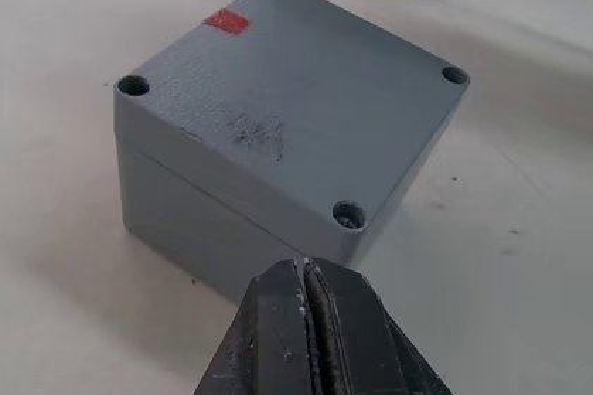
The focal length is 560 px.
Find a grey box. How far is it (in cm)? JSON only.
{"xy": [280, 128], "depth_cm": 13.9}
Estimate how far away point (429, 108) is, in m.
0.152
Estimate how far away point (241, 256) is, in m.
0.153
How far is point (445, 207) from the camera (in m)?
0.208
